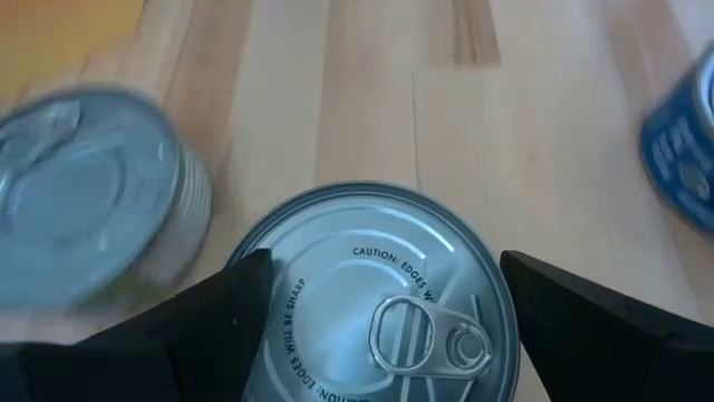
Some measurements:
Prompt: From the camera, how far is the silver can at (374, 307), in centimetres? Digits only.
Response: 9.7

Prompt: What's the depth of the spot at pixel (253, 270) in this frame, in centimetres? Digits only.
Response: 9.1

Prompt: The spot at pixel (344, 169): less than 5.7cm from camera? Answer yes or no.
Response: no

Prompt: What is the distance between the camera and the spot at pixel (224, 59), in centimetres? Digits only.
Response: 14.7

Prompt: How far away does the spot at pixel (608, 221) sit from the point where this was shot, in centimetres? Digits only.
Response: 11.8

